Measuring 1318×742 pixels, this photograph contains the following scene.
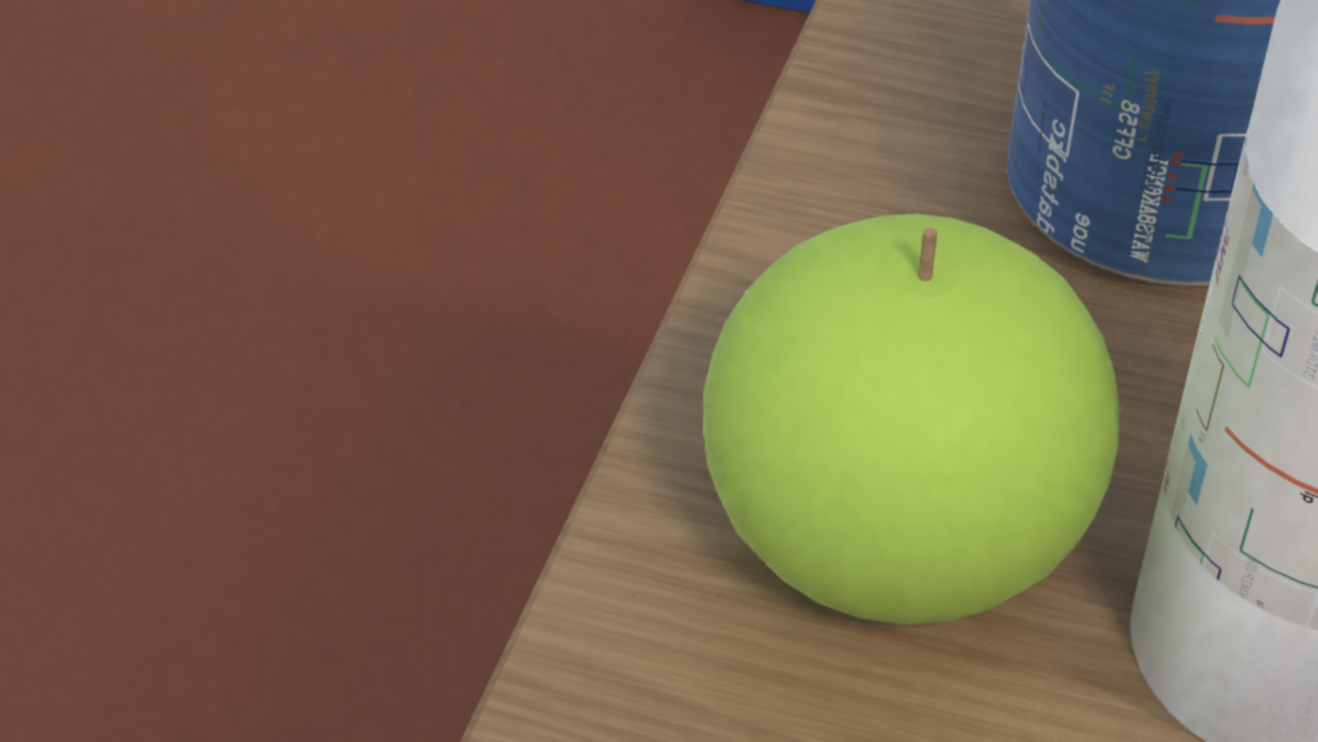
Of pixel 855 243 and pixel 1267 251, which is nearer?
pixel 1267 251

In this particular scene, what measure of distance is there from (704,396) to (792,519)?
0.034m

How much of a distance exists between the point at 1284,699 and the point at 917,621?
6.5 centimetres

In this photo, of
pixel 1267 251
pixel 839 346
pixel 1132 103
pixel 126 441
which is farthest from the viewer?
pixel 126 441

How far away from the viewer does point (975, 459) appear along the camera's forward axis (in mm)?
362

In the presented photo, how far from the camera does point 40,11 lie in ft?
6.197

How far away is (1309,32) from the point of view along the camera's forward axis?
0.993 feet

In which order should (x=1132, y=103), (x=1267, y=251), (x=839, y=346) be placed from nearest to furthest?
(x=1267, y=251) < (x=839, y=346) < (x=1132, y=103)

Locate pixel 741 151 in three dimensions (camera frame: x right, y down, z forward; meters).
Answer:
(0.067, -0.179, 1.750)

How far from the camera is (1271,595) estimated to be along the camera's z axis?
1.173 ft

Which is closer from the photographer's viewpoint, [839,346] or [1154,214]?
[839,346]

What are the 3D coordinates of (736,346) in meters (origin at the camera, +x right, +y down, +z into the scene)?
(0.014, -0.004, 0.385)

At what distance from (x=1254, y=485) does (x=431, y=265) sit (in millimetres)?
1336

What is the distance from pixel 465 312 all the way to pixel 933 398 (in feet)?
4.156

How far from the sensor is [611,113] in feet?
5.857

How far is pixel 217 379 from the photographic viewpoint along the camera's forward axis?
5.127 feet

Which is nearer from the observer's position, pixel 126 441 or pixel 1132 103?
pixel 1132 103

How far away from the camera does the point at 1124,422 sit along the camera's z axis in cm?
44.7

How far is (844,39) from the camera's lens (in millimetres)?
543

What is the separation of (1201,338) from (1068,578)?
0.079 metres

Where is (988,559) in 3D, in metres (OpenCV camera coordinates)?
(0.057, 0.033, 0.372)

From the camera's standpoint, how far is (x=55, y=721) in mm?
1346

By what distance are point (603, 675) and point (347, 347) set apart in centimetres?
120.7
